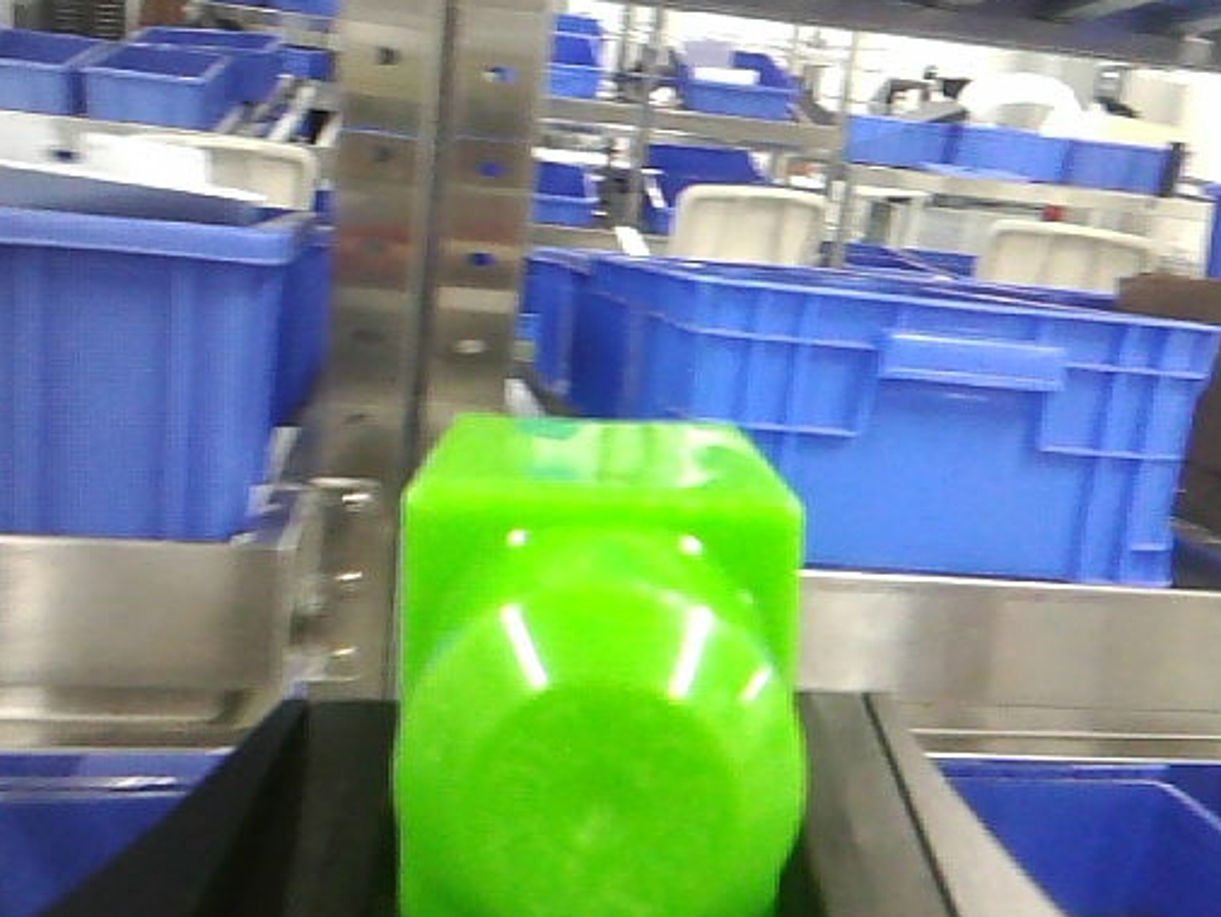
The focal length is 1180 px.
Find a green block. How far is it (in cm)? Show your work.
Location: (597, 635)
Edge pixels: (394, 740), (802, 740)
Size in the image = 802 - 394 = 408 px
Actual size ≈ 3.0 cm
Distance from the camera = focal length · actual size / size in the image = 1180 · 3.0 / 408 = 8.7 cm
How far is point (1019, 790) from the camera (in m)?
1.46
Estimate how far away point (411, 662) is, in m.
0.09
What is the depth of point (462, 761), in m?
0.08
